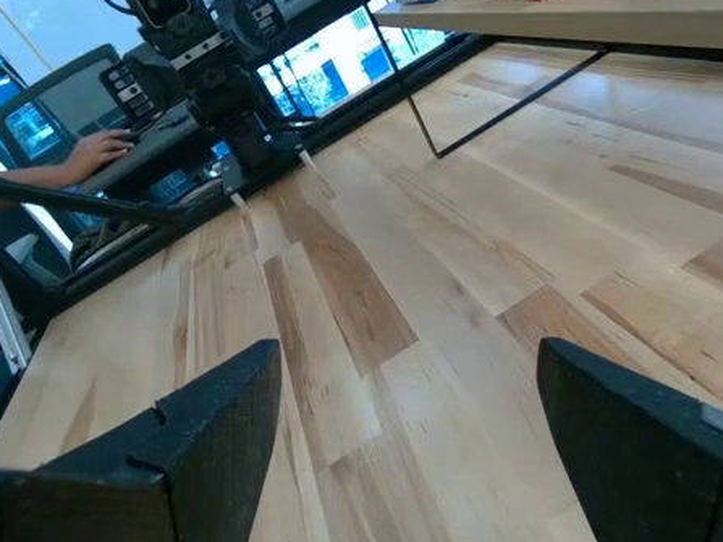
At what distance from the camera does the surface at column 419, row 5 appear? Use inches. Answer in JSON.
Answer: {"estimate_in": 14.5}
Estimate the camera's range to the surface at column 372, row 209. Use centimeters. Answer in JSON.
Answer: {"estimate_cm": 50.5}
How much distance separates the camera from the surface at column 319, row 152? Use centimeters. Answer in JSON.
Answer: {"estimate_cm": 71.7}
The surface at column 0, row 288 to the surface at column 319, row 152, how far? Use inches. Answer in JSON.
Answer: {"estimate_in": 17.7}
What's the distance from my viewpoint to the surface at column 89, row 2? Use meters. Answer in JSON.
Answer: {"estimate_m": 3.030}
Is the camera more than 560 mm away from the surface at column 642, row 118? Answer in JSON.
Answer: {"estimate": false}
